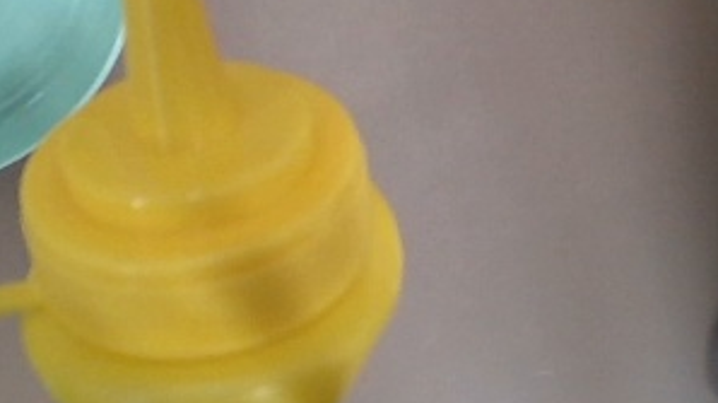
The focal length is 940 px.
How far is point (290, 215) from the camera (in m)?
0.111
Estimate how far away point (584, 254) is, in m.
0.612
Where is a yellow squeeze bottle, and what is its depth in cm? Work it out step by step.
Position in the image: (210, 228)
Edge pixels: (23, 207), (383, 323)
Size in pixels = √((383 − 23)² + (323 − 207)²) = 378 px
Physical size ≈ 4.6 cm
Depth = focal length × physical size ÷ size in pixels = 940 × 4.6 ÷ 378 = 11.4 cm
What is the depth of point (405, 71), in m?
0.478
